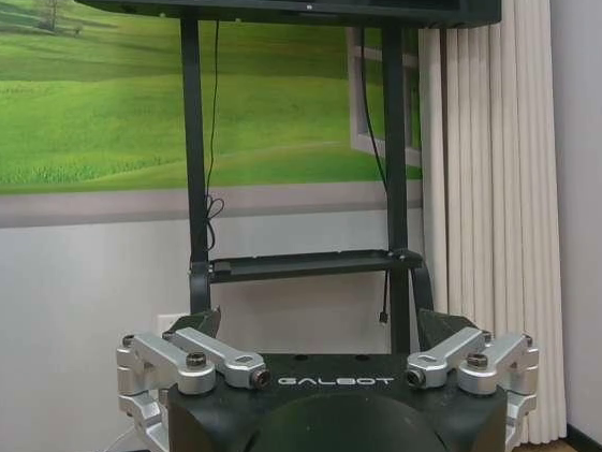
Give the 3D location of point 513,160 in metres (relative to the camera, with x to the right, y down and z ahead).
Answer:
(0.584, -0.180, 1.143)

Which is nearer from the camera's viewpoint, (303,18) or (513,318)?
(303,18)

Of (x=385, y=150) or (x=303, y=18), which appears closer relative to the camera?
(x=303, y=18)

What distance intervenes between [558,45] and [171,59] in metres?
1.076

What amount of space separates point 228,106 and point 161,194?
0.302 meters

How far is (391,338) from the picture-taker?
3.878 feet

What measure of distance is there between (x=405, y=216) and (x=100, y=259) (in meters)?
0.826

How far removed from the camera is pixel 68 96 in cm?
108.3

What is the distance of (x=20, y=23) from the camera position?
1.055 meters

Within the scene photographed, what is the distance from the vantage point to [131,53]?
43.36 inches

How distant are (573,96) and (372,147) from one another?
1.818 ft

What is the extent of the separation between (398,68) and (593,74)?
1.631 ft

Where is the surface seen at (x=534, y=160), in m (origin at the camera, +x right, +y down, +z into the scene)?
(0.649, -0.182, 1.153)

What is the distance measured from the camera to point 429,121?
1136 millimetres

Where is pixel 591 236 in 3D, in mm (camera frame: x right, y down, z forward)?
(776, 29, 1109)

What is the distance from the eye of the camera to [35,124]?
3.528 feet

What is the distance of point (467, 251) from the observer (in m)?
1.138

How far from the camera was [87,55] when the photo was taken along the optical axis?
3.559 ft

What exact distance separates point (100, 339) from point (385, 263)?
31.18 inches

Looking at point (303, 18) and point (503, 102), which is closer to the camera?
point (303, 18)

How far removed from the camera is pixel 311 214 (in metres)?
1.208
